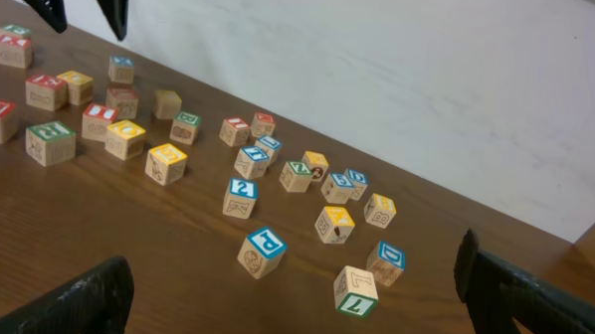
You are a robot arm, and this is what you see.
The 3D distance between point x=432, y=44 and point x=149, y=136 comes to 46 cm.
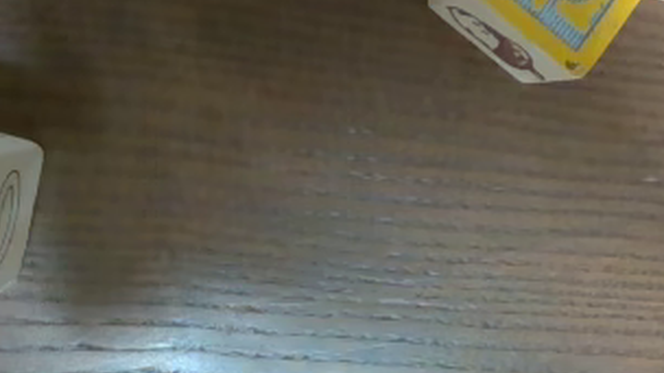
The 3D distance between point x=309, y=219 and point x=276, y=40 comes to 4 cm.
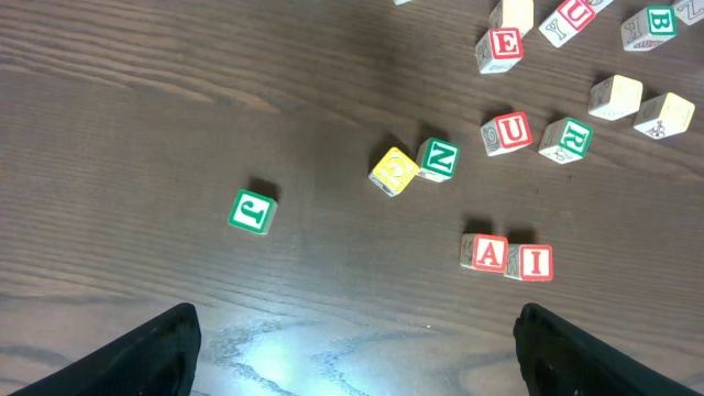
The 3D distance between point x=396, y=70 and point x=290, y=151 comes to 13 cm.
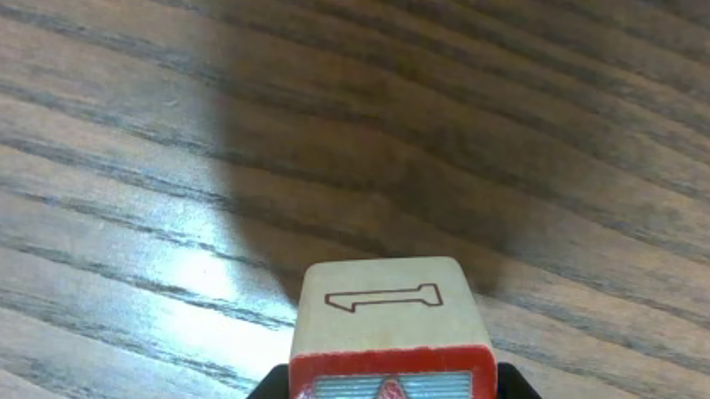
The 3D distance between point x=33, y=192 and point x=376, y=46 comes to 7 cm.
